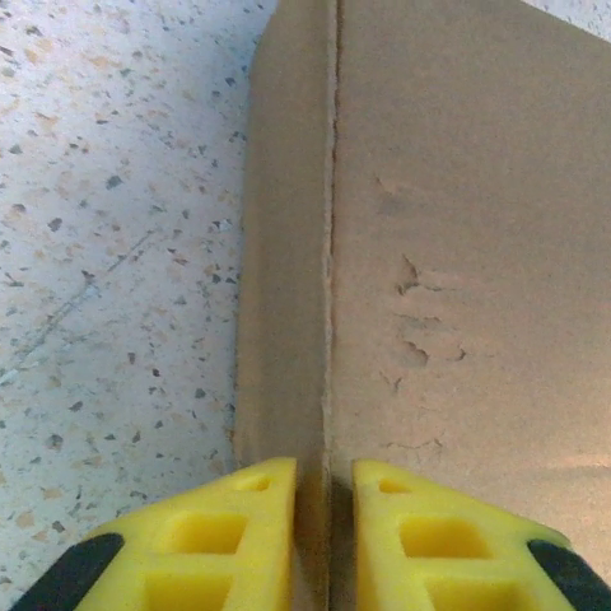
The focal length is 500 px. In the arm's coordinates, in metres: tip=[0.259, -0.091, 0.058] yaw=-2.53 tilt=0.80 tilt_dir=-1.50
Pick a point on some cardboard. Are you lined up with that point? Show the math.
Cardboard: at (483, 289)
Where the gripper would land if lowered vertically: (323, 486)
Offset right in the picture ≈ 0.046 m
Offset up in the picture ≈ 0.042 m
Picture right, in the arm's axes = (cos(yaw), sin(yaw)) = (cos(-2.53), sin(-2.53)) = (-0.819, -0.574)
Picture up, in the arm's axes = (-sin(yaw), cos(yaw)) = (0.574, -0.819)
Move = offset right × picture right + offset up × picture up = 0.046 × (-0.819, -0.574) + 0.042 × (0.574, -0.819) = (-0.014, -0.061) m
New position = tip + move = (0.259, -0.091) + (-0.014, -0.061) = (0.245, -0.152) m
Length of the move = √((-0.014)² + (-0.061)²) = 0.063 m
Lined up (within 0.02 m)? 0.063 ≥ 0.02, so no
